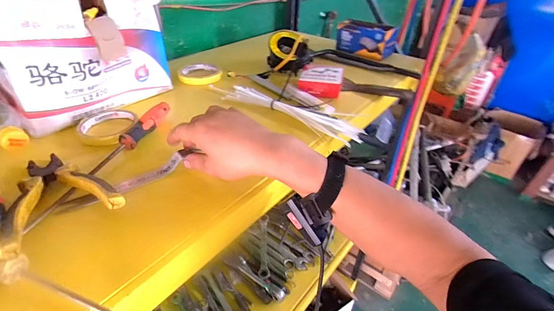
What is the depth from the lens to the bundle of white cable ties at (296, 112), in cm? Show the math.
Edges: (211, 85), (361, 141)
Physical size parallel to the image plane ≈ 29.1 cm
Size in pixels = √((361 − 211)² + (141 − 85)²) = 160 px
Focal length ≈ 300 px
Depth = focal length × physical size / size in pixels = 300 × 29.1 / 160 = 54.6 cm
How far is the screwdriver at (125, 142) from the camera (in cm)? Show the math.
Edges: (24, 232), (168, 103)
Physical size parallel to the image plane ≈ 26.5 cm
Size in pixels = √((168 − 24)² + (232 − 103)²) = 193 px
Depth = focal length × physical size / size in pixels = 300 × 26.5 / 193 = 41.2 cm
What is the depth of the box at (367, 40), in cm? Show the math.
Edges: (336, 35), (396, 44)
Physical size parallel to the image plane ≈ 16.5 cm
Size in pixels = √((396 − 336)² + (44 − 35)²) = 61 px
Depth = focal length × physical size / size in pixels = 300 × 16.5 / 61 = 81.1 cm
